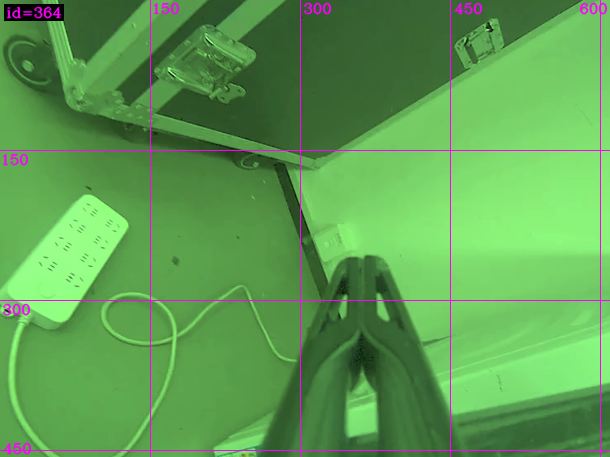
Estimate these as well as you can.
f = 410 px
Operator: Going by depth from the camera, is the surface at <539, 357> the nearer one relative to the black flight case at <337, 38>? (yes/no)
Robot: yes
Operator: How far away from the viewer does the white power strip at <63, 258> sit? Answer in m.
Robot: 0.690 metres
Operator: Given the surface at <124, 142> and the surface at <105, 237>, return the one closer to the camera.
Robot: the surface at <105, 237>
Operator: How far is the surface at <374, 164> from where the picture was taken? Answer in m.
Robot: 1.243 metres
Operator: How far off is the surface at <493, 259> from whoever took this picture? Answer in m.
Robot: 0.995 metres
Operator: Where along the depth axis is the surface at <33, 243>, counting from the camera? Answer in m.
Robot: 0.694 metres
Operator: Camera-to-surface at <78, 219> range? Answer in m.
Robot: 0.745 metres
